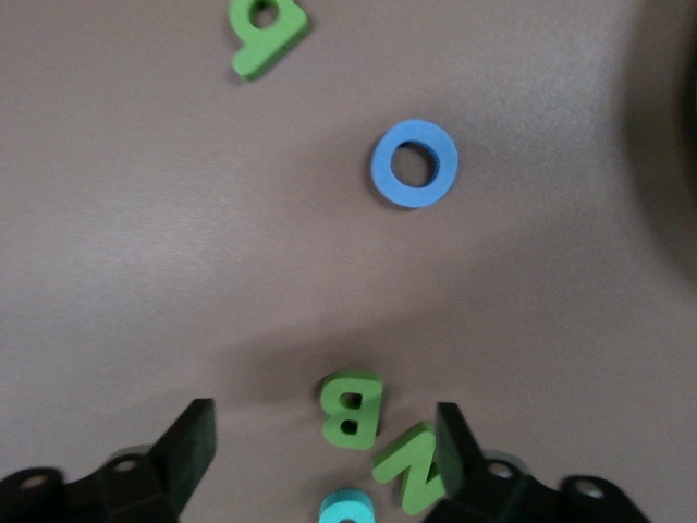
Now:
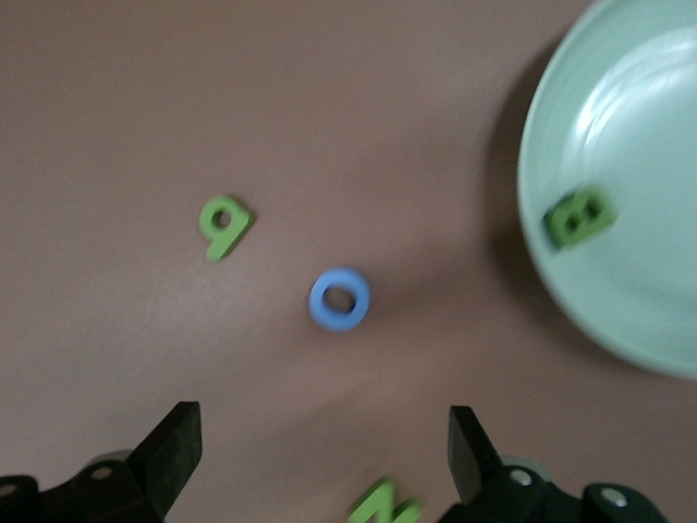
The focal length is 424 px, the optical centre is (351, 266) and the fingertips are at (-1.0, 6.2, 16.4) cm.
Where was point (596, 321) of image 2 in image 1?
out of view
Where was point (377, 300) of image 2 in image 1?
[466, 172]
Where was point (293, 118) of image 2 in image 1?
out of view
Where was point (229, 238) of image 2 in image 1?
[271, 44]
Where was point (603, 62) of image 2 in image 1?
out of view
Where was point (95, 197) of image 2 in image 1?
out of view
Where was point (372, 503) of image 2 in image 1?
[406, 456]
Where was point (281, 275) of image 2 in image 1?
[338, 116]
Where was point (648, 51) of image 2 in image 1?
out of view
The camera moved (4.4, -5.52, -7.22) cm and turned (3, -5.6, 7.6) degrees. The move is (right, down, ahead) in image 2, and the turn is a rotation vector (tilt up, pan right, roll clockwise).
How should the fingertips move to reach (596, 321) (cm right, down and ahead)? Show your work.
Same point in image 1: out of view, so can't triangulate
Depth by eye ≈ 22.8 cm
Right of the camera = (x − centre x) × depth / focal length = (596 − 351) × 22.8 / 424 = 13.2 cm
Down from the camera = (y − centre y) × depth / focal length = (321 − 266) × 22.8 / 424 = 3.0 cm
Offset = (right, down, depth) − fingertips = (13.2, 3.0, 22.8) − (-1.0, 6.2, 16.4) = (14.2, -3.2, 6.4) cm
Would closing now pinch that exact spot? no
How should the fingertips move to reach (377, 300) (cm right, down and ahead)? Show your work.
Same point in image 1: (466, 172)
Lens distortion: small
Without the rotation = (466, 172) rotated by (-3, 5.6, -7.6) degrees = (498, 175)
Shift in y = 175 − 300 = -125 px
Pixels from centre = 175 − 266 = -91 px
Depth = (focal length × move down − pixels from centre × move ahead) / shift = (424 × (-5.52) − (-91) × (-7.22)) / (-125) = (-2340.48 − 657.02) / (-125) = -2997.5 / (-125) = 24.0 cm
Right of the camera = (x − centre x) × depth / focal length = (377 − 351) × 24.0 / 424 = 1.5 cm
Down from the camera = (y − centre y) × depth / focal length = (300 − 266) × 24.0 / 424 = 1.9 cm
Offset = (right, down, depth) − fingertips = (1.5, 1.9, 24.0) − (-1.0, 6.2, 16.4) = (2.5, -4.3, 7.6) cm
Would closing now pinch that exact spot? no
